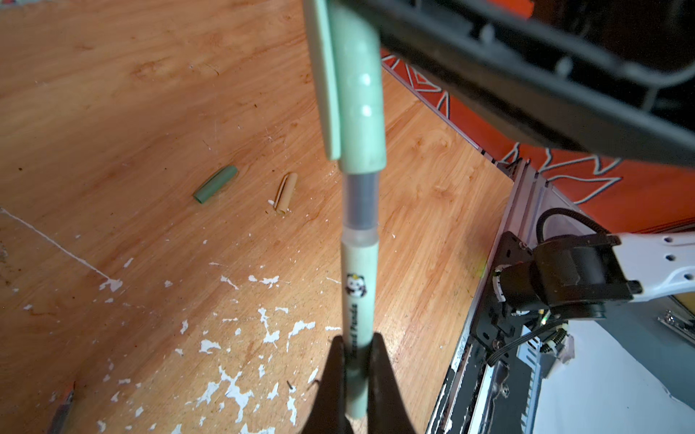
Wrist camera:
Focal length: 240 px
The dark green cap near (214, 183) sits 29.9 centimetres from the camera.
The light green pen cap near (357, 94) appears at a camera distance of 5.9 centimetres.
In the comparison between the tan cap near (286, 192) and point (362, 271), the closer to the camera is point (362, 271).
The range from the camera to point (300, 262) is 30.3 centimetres.
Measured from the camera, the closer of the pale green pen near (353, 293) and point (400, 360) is the pale green pen near (353, 293).
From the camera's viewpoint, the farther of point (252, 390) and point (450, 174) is point (450, 174).
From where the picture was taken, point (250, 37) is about 42.9 centimetres away.
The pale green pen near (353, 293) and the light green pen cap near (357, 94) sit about 5.5 centimetres from each other.
